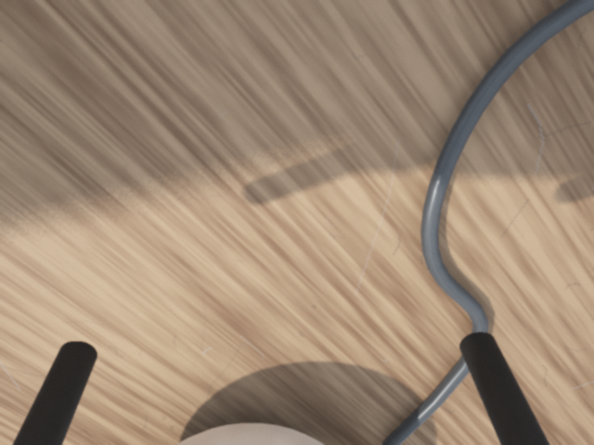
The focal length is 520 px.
What depth would a depth sensor at the camera report for the spot at [120, 289]? [cm] 21.8 cm
Which would the camera see as farther away: the spot at [70, 257] or the spot at [571, 406]? the spot at [571, 406]
Which is the closer of the two, the spot at [80, 244] or the spot at [579, 362]? the spot at [80, 244]
Quick check: how far is the spot at [120, 289] from the spot at [314, 216]? [cm] 8.8 cm
how far away is the spot at [314, 216] from the camera in this shot
[cm] 20.2 cm
Give me the range from the camera to the spot at [339, 286]. [cm] 22.0 cm
